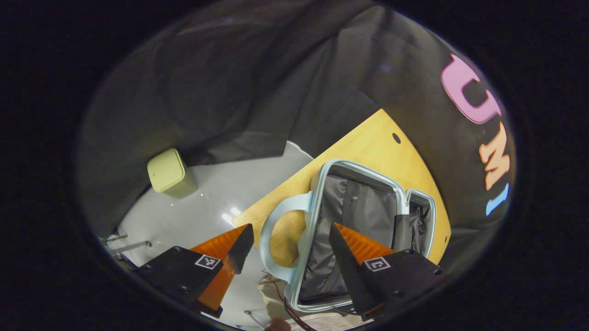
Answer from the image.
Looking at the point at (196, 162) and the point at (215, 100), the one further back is the point at (196, 162).
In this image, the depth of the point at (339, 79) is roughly 57.1 cm.
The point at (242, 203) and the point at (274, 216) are 72.2 cm apart.
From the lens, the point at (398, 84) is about 40.8 cm away.
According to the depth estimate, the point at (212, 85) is 32.9 cm from the camera.
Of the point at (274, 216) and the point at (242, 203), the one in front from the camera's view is the point at (274, 216).
